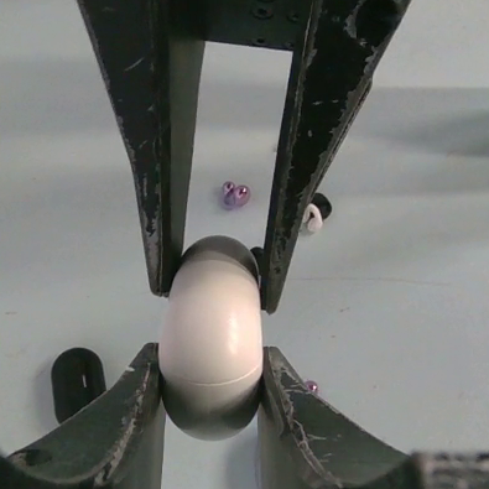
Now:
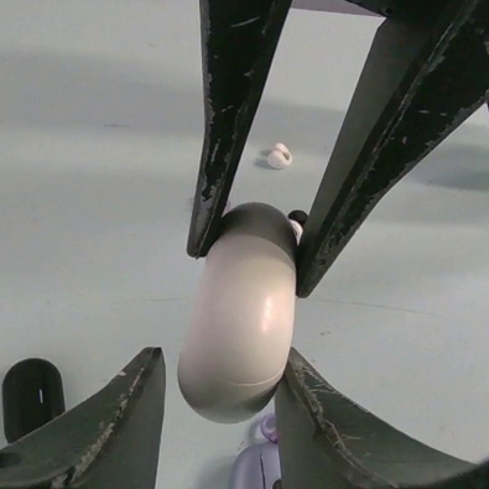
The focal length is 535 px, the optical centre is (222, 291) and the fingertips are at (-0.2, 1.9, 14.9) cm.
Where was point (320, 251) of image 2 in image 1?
[271, 260]
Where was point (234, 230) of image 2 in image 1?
[190, 259]
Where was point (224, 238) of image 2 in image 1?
[183, 267]
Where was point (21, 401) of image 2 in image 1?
[68, 386]
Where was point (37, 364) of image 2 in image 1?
[80, 353]
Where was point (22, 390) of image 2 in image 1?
[68, 377]
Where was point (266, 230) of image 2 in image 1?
[220, 254]
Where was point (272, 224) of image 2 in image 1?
[225, 247]
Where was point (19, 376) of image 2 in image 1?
[64, 365]
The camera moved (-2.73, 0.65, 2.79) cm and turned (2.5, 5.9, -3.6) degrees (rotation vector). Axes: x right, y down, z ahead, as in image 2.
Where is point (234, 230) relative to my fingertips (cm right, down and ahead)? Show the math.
In image 1: (190, 259)
Lens distortion: small
With the camera's turn undone = (190, 259) rotated by (-2.5, -5.9, 3.6) degrees = (136, 278)
Disparity in x = 136 - 234 = -98 px
Pixels from centre = 136 - 222 = -86 px
Depth = (focal length * move right - pixels from centre * move ahead) / disparity = (535 * (-2.73) - (-86) * 2.79) / (-98) = (-1460.55 - (-239.94)) / (-98) = -1220.61 / (-98) = 12.5 cm
Right of the camera = (x - centre x) * depth / focal length = (234 - 222) * 12.5 / 535 = 0.3 cm
Down from the camera = (y - centre y) * depth / focal length = (230 - 291) * 12.5 / 535 = -1.4 cm
From the fingertips = (right, down, depth) - fingertips = (0.3, -1.4, 12.5) - (-0.2, 1.9, 14.9) = (0.5, -3.3, -2.4) cm
Would closing now pinch that exact spot? no
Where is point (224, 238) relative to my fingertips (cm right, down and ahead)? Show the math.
In image 1: (183, 267)
Lens distortion: small
With the camera's turn undone = (183, 267) rotated by (-2.5, -5.9, 3.6) degrees = (128, 286)
Disparity in x = 128 - 224 = -96 px
Pixels from centre = 128 - 222 = -94 px
Depth = (focal length * move right - pixels from centre * move ahead) / disparity = (535 * (-2.73) - (-94) * 2.79) / (-96) = (-1460.55 - (-262.26)) / (-96) = -1198.29 / (-96) = 12.5 cm
Right of the camera = (x - centre x) * depth / focal length = (224 - 222) * 12.5 / 535 = 0.0 cm
Down from the camera = (y - centre y) * depth / focal length = (238 - 291) * 12.5 / 535 = -1.2 cm
From the fingertips = (right, down, depth) - fingertips = (0.0, -1.2, 12.5) - (-0.2, 1.9, 14.9) = (0.2, -3.1, -2.4) cm
Would closing now pinch that exact spot? no
